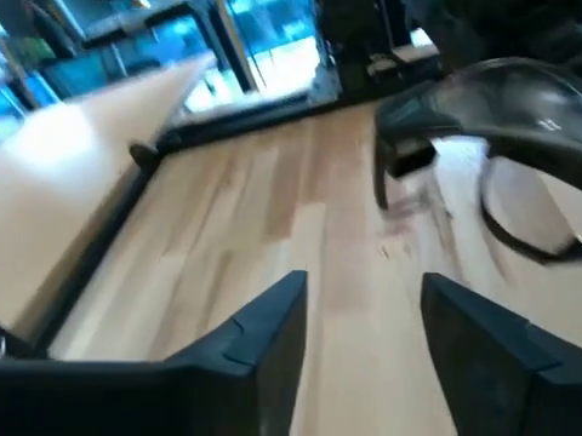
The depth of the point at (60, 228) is 0.686 m.
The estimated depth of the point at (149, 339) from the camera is 0.406 m.
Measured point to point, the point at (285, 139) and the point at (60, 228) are 0.410 m apart.
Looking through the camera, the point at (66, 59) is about 2.116 m away.
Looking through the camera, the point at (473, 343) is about 0.071 m away.
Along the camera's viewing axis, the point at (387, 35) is 0.589 m out.
